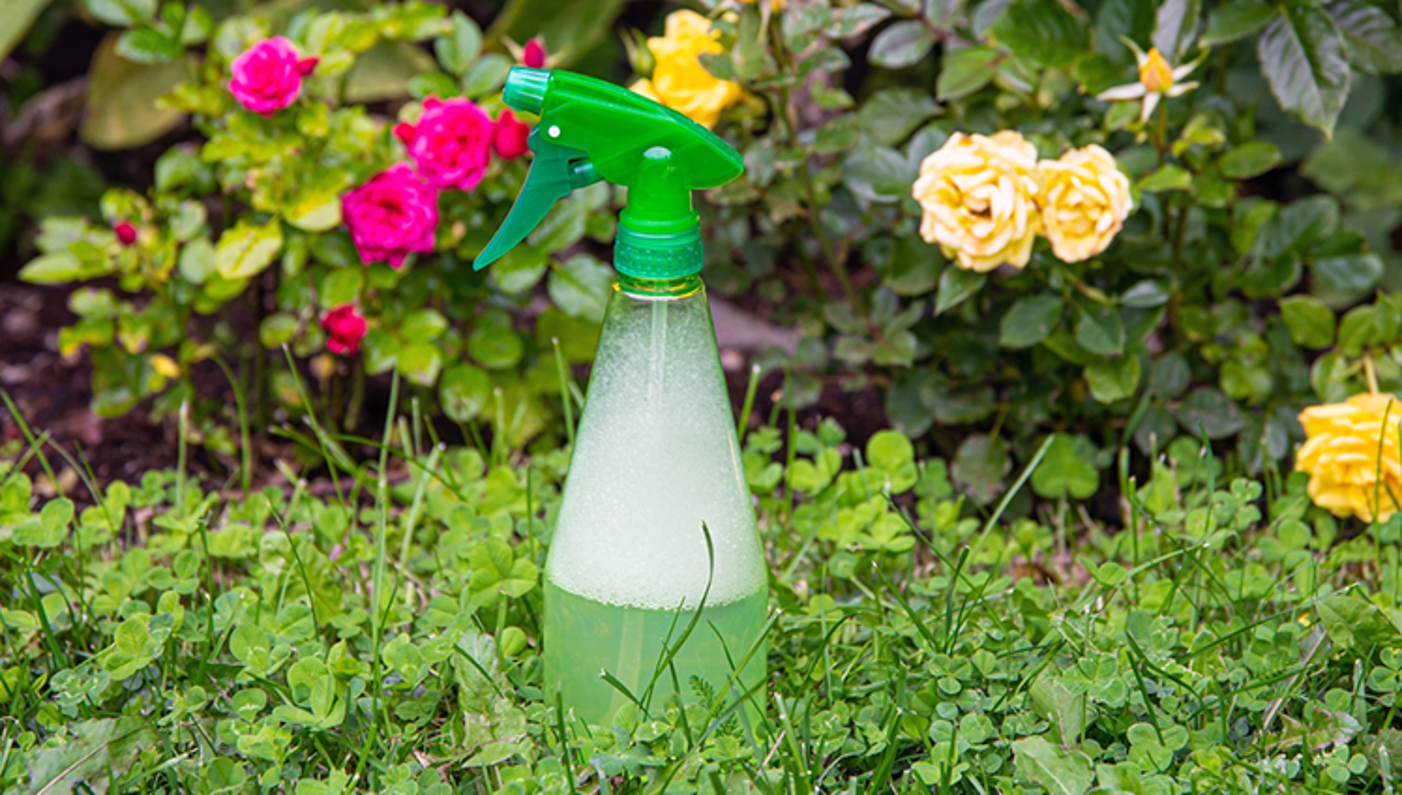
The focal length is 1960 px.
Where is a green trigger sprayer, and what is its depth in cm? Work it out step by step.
Position in the image: (643, 422)
Endpoints: (610, 85), (666, 698)
Size in the image = sqrt((666 - 610)^2 + (698 - 85)^2) = 616 px
True size: about 25.6 cm
Distance = focal length * true size / size in the image = 1960 * 25.6 / 616 = 81.5 cm
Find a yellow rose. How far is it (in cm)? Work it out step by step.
Position in the image: (981, 199)
Endpoints: (977, 135), (984, 270)
Size in the image = sqrt((984 - 977)^2 + (270 - 135)^2) = 135 px
True size: about 6.8 cm
Distance = focal length * true size / size in the image = 1960 * 6.8 / 135 = 98.7 cm
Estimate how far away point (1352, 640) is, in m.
0.890
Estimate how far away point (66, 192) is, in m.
1.481
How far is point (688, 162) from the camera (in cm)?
78.4
